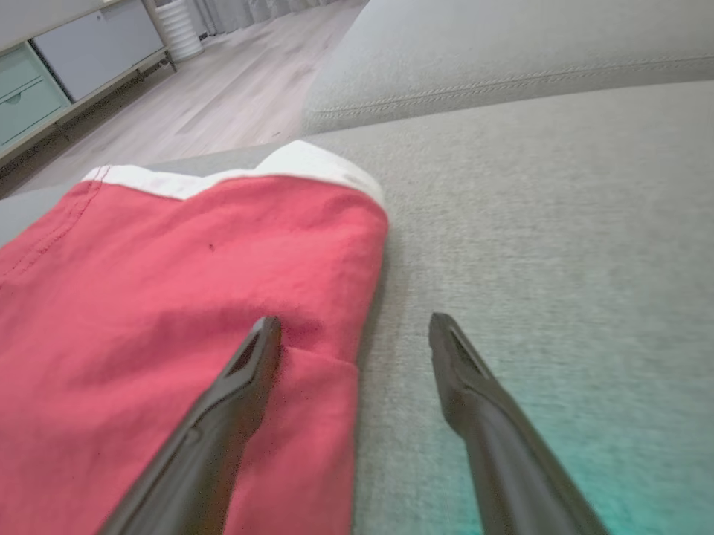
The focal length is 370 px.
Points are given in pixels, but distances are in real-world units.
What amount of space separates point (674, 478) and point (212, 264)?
0.140 m

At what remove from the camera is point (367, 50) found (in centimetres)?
50.1

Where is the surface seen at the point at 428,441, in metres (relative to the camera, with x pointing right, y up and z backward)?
(0.020, -0.048, -0.098)

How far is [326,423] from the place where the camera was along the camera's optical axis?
9.0 centimetres

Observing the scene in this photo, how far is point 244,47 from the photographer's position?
2.658 metres

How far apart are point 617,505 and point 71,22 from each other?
271.9cm

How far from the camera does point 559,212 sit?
152mm

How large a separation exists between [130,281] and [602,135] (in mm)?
229

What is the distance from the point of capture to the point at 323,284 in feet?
0.363

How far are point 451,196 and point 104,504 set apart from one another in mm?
170

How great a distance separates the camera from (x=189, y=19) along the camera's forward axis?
2.783 m

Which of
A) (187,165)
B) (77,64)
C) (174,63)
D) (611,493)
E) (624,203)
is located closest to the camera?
(611,493)

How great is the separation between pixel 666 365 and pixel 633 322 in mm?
16

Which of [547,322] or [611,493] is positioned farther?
[547,322]

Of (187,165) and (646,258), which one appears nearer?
(646,258)

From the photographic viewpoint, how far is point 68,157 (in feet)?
5.923

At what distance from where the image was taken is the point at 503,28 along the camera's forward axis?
42.7 centimetres

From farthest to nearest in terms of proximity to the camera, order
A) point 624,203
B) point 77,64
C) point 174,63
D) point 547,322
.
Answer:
1. point 174,63
2. point 77,64
3. point 624,203
4. point 547,322

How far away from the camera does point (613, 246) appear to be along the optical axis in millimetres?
133

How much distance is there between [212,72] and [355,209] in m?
2.631

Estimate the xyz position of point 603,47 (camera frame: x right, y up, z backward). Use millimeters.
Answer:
(241, 215, -369)

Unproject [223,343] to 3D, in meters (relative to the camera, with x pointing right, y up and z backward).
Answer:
(-0.039, -0.022, -0.105)

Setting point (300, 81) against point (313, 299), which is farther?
point (300, 81)
